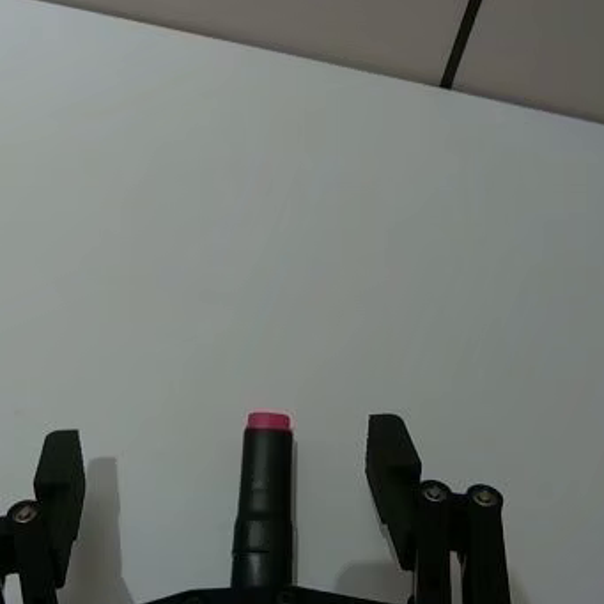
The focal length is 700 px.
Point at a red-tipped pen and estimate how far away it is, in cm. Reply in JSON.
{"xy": [264, 509], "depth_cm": 19.5}
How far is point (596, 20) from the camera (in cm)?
25.0
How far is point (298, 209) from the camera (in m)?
0.272
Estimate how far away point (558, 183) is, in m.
0.272
